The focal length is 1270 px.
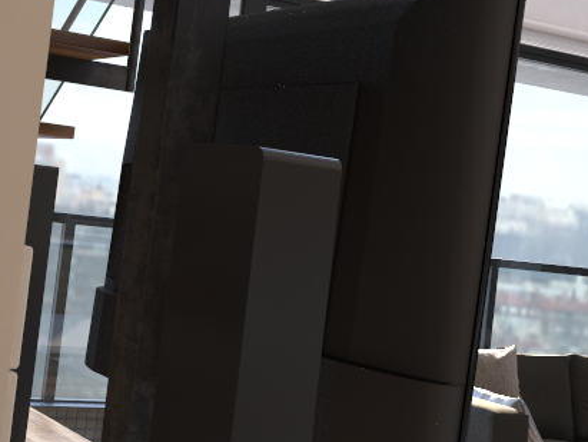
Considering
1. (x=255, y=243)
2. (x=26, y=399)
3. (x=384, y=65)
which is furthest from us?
(x=26, y=399)

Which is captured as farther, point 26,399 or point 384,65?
point 26,399

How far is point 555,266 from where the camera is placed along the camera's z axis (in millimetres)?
6117

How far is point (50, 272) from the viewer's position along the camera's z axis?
4775mm

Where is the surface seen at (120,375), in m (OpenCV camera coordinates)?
(-0.29, 0.26, 2.13)

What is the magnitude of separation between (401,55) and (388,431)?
0.53 meters

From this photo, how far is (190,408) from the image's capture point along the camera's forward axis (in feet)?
3.51

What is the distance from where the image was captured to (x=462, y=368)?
1.73 m

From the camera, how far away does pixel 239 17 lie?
2296 millimetres

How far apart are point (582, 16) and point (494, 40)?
14.6 feet

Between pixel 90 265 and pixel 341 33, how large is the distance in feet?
10.0

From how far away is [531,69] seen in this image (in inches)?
235

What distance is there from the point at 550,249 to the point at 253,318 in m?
5.21

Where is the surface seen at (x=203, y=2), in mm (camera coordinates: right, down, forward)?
(-152, -368, 2113)

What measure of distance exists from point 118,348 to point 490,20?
86 centimetres

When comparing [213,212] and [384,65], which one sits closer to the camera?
[213,212]

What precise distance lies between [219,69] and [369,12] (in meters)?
0.34

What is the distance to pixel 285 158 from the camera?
3.42 ft

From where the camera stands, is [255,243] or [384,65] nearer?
[255,243]

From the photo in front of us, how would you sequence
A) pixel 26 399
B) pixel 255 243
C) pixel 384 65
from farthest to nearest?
pixel 26 399, pixel 384 65, pixel 255 243

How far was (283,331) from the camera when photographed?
1056mm

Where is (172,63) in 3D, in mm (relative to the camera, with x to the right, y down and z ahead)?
(-202, -262, 2091)

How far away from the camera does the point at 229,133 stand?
222 cm
